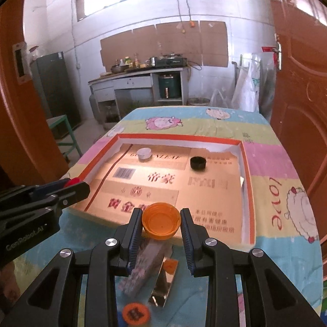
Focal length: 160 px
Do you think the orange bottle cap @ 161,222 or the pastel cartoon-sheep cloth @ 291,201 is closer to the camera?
That would be the orange bottle cap.

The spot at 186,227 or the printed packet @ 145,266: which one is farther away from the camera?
The farther one is the printed packet @ 145,266.

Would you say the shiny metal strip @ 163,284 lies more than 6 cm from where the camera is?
Yes.

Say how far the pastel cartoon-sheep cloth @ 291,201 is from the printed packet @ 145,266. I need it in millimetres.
260 mm or so.

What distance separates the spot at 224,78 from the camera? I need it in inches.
65.4 in from the camera.

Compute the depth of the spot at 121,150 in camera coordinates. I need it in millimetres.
About 376 mm.

